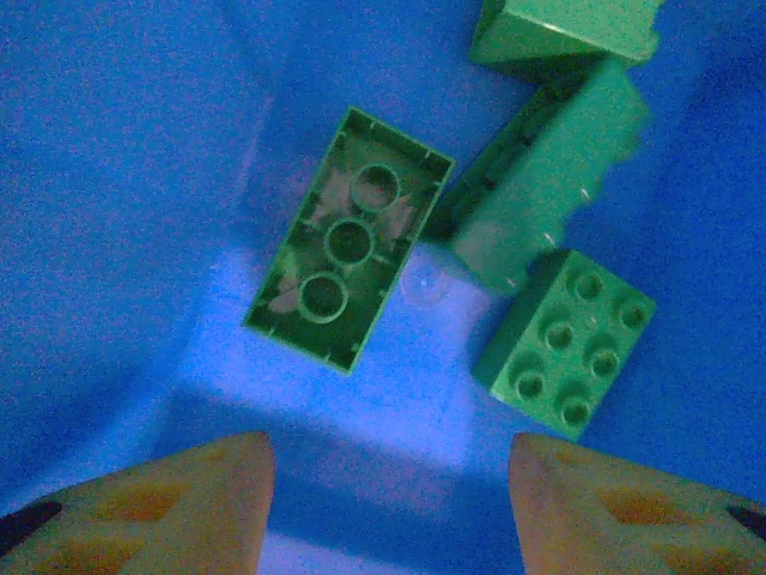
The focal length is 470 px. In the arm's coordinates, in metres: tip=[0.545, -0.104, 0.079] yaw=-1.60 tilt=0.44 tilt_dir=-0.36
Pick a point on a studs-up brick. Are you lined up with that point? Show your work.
Studs-up brick: pixel (566, 343)
Going straight down, the gripper lands at: (362, 384)
Offset right in the image ≈ 0.057 m
Offset up in the image ≈ 0.016 m
Image right, in the arm's axes = (cos(yaw), sin(yaw)) = (cos(-1.60), sin(-1.60)) = (-0.029, -1.000)
Image up, in the arm's axes = (-sin(yaw), cos(yaw)) = (1.000, -0.029)
Move = offset right × image right + offset up × image up = 0.057 × (-0.029, -1.000) + 0.016 × (1.000, -0.029) = (0.014, -0.057) m
Goal = tip + move = (0.545, -0.104) + (0.014, -0.057) = (0.559, -0.161) m
Distance to move = √(0.014² + (-0.057)²) = 0.059 m
Lined up (within 0.02 m)? 0.059 ≥ 0.02, so no
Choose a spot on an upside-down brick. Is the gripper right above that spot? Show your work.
Upside-down brick: pixel (350, 236)
Going straight down, the gripper lands at: (362, 384)
Offset right in the image ≈ -0.005 m
Offset up in the image ≈ 0.046 m
Image right, in the arm's axes = (cos(yaw), sin(yaw)) = (cos(-1.60), sin(-1.60)) = (-0.029, -1.000)
Image up, in the arm's axes = (-sin(yaw), cos(yaw)) = (1.000, -0.029)
Move = offset right × image right + offset up × image up = -0.005 × (-0.029, -1.000) + 0.046 × (1.000, -0.029) = (0.046, 0.004) m
Goal = tip + move = (0.545, -0.104) + (0.046, 0.004) = (0.591, -0.100) m
Distance to move = √(0.046² + 0.004²) = 0.046 m
Lined up (within 0.02 m)? 0.046 ≥ 0.02, so no
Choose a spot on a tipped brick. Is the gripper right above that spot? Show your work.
Tipped brick: pixel (541, 197)
Going straight down, the gripper lands at: (362, 384)
Offset right in the image ≈ 0.042 m
Offset up in the image ≈ 0.055 m
Image right, in the arm's axes = (cos(yaw), sin(yaw)) = (cos(-1.60), sin(-1.60)) = (-0.029, -1.000)
Image up, in the arm's axes = (-sin(yaw), cos(yaw)) = (1.000, -0.029)
Move = offset right × image right + offset up × image up = 0.042 × (-0.029, -1.000) + 0.055 × (1.000, -0.029) = (0.054, -0.044) m
Goal = tip + move = (0.545, -0.104) + (0.054, -0.044) = (0.599, -0.148) m
Distance to move = √(0.054² + (-0.044)²) = 0.070 m
Lined up (within 0.02 m)? 0.070 ≥ 0.02, so no
